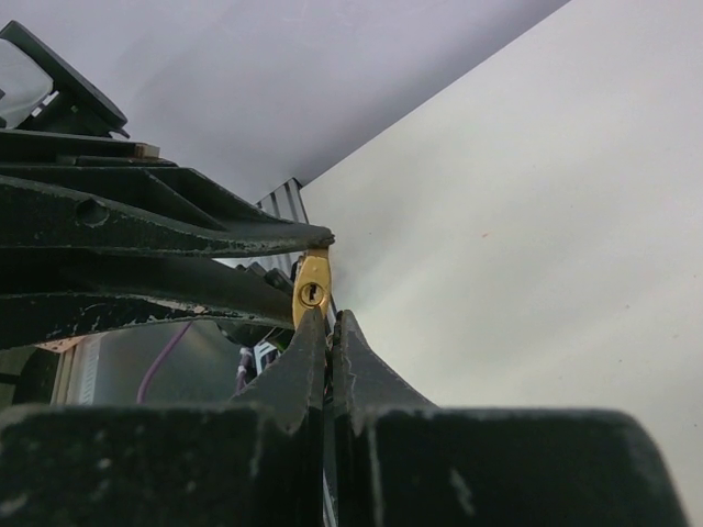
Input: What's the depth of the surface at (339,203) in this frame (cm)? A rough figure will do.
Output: 71
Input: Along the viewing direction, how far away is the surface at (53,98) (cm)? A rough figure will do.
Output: 44
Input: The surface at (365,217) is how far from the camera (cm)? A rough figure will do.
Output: 67
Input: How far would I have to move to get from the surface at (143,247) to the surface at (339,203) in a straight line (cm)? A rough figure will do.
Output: 57
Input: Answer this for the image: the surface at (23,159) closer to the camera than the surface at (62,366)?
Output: yes
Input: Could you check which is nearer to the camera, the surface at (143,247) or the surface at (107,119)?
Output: surface at (143,247)
